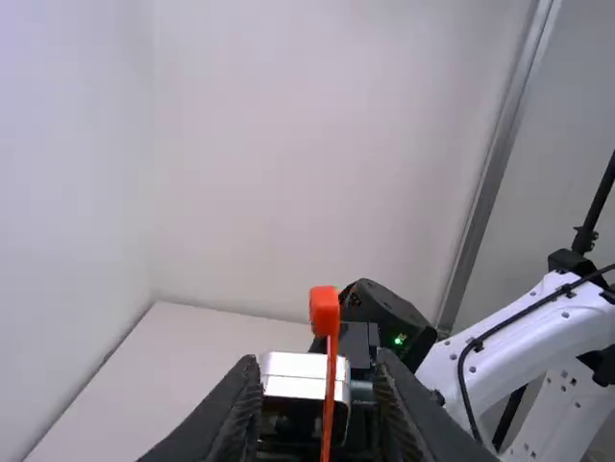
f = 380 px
what is distance of pixel (317, 100) to the camera
A) 18.6 inches
B) 33.2 inches
B) 33.2 inches
Compared with pixel (556, 300), is pixel (355, 155) closer to the camera?
A) Yes
B) No
B) No
Is pixel (495, 372) less than 30 inches out from the lens?
A) No
B) Yes
B) Yes
